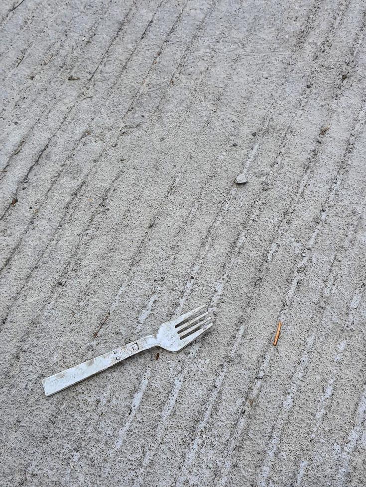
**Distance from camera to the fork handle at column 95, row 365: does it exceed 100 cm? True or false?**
false

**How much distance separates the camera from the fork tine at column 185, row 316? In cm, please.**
approximately 58.0 cm

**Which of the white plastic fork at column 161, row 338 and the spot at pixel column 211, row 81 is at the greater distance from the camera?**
the spot at pixel column 211, row 81

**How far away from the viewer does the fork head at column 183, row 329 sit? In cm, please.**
approximately 58.3 cm

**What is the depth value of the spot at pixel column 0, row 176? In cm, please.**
approximately 64.3 cm

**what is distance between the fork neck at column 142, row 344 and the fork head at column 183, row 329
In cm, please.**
approximately 4.0 cm

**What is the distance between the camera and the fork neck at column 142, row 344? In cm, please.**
approximately 57.0 cm

